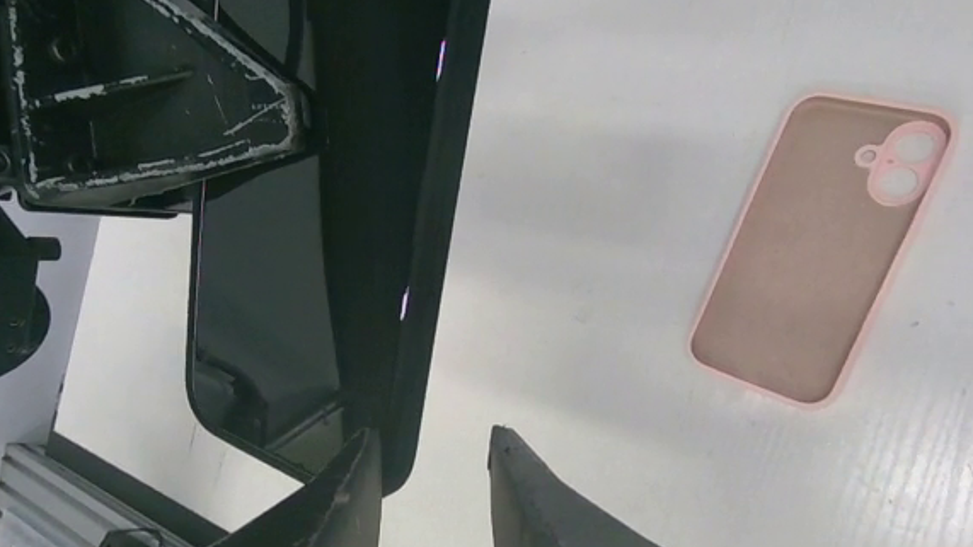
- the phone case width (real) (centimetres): 7
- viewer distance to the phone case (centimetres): 33
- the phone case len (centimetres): 15
